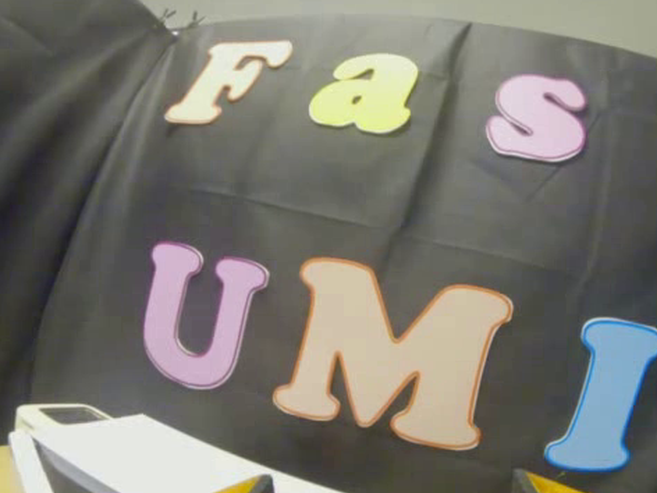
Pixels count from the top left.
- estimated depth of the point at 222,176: 933 millimetres
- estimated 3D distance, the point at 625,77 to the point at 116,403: 1364 millimetres
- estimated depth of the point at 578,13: 1523 millimetres
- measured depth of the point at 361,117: 874 millimetres
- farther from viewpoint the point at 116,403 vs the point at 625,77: the point at 116,403
